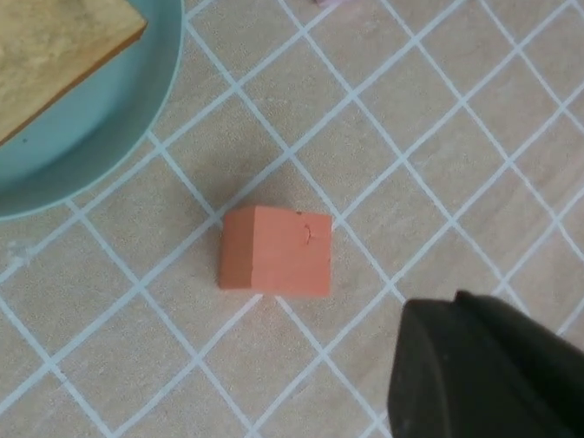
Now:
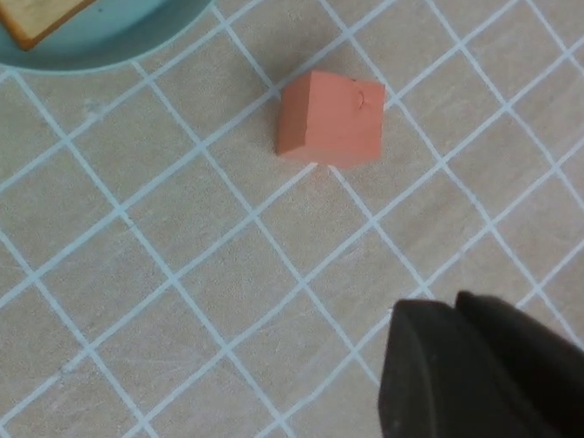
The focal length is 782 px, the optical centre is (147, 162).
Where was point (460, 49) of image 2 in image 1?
[402, 163]
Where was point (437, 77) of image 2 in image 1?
[382, 194]
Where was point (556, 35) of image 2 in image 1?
[498, 143]
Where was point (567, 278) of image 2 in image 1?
hidden
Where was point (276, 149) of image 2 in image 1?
[219, 282]
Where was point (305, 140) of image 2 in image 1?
[250, 282]
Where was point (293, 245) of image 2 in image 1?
[241, 389]
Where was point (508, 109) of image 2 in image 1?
[454, 224]
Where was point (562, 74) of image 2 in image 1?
[505, 183]
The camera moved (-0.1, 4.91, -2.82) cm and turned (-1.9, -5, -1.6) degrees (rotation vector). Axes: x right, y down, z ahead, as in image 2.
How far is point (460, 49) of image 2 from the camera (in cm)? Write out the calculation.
Same point in image 1: (402, 163)
Lens distortion: small
Without the rotation = (402, 163) rotated by (1.9, 5, 1.6) degrees = (480, 145)
Disparity in y = 145 − 49 = 96 px
Pixels from centre = 145 − 162 = -17 px
Depth = (focal length × move down − pixels from centre × move ahead) / disparity = (782 × 4.91 − (-17) × (-2.82)) / 96 = (3839.62 − 47.94) / 96 = 3791.68 / 96 = 39.5 cm
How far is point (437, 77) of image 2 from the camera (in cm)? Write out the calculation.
Same point in image 1: (382, 194)
Lens distortion: small
Without the rotation = (382, 194) rotated by (1.9, 5, 1.6) degrees = (458, 176)
Disparity in y = 176 − 77 = 99 px
Pixels from centre = 176 − 162 = 14 px
Depth = (focal length × move down − pixels from centre × move ahead) / disparity = (782 × 4.91 − 14 × (-2.82)) / 99 = (3839.62 − (-39.48)) / 99 = 3879.1 / 99 = 39.2 cm
